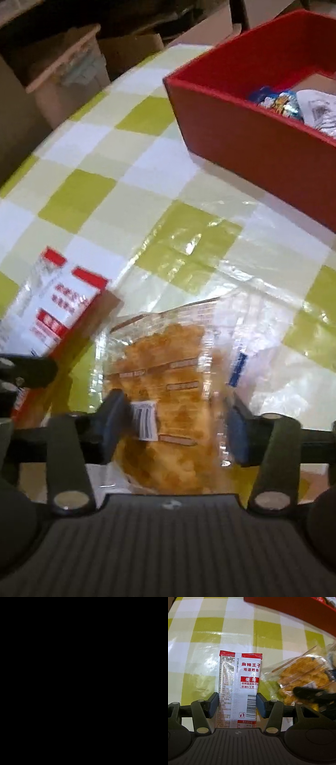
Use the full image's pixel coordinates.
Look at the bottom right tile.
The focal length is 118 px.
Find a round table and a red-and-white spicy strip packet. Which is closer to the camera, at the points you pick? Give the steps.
Round table: pixel (210, 625), depth: about 20.1 cm
Red-and-white spicy strip packet: pixel (240, 681), depth: about 15.3 cm
Compare the depths: 15.3 < 20.1
Closer to the camera: red-and-white spicy strip packet
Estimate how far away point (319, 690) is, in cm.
11.8
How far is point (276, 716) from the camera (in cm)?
7.5
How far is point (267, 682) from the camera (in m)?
0.181
